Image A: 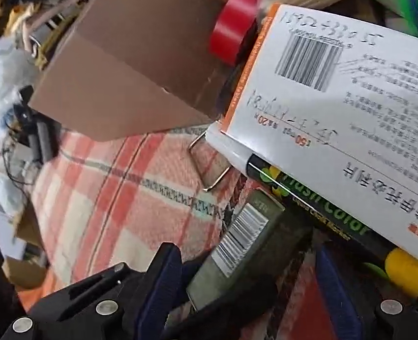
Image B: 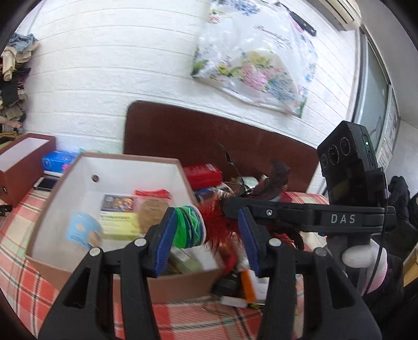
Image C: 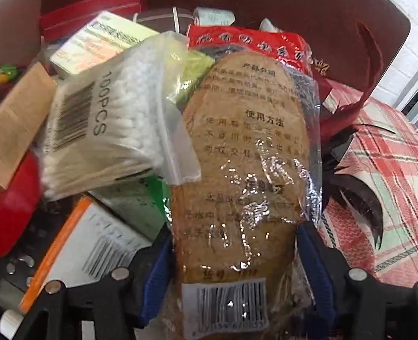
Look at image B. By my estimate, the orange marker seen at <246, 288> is 8 inches from the camera.
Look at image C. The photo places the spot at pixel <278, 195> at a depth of 4 inches.
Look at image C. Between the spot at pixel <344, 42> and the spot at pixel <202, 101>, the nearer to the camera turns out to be the spot at pixel <202, 101>.
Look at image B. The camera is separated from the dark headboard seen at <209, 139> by 20 inches.
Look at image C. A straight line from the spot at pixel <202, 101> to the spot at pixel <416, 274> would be 12 inches long.
